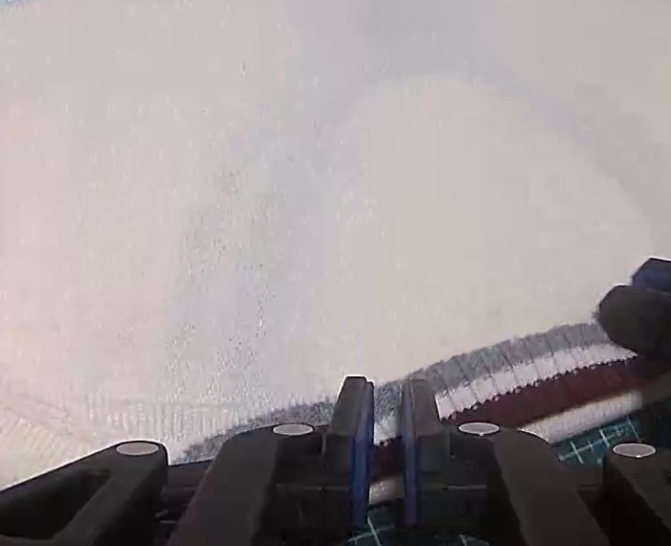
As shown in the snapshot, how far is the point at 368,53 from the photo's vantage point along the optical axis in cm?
23.7

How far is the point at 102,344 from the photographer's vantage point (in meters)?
0.168

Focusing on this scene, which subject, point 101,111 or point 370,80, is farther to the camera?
point 370,80

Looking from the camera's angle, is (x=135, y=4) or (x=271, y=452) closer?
(x=271, y=452)

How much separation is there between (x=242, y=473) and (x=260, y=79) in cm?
15.8

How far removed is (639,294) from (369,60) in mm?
119

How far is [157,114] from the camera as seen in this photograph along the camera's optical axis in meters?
0.209

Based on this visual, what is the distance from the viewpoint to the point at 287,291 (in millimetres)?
184

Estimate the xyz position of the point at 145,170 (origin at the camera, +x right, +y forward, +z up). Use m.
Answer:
(-0.054, 0.197, 0.028)

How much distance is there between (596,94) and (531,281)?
0.303 feet

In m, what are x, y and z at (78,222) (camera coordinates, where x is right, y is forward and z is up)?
(-0.070, 0.185, 0.013)

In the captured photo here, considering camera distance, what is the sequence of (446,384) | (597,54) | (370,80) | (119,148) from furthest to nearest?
1. (597,54)
2. (370,80)
3. (119,148)
4. (446,384)

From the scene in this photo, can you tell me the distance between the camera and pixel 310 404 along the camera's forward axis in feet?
0.545

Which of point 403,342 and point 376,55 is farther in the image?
point 376,55

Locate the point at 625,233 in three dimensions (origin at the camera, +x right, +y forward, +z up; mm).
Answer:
(91, 212, 12)

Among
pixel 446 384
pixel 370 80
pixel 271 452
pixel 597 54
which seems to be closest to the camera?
pixel 271 452

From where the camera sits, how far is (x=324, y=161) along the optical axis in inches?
8.19

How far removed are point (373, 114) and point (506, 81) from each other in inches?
2.15

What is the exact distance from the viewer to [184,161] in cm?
20.1

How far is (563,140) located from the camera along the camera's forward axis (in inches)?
9.02

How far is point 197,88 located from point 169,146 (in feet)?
0.084

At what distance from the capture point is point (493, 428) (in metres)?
0.111

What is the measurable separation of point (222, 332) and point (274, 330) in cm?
1.3
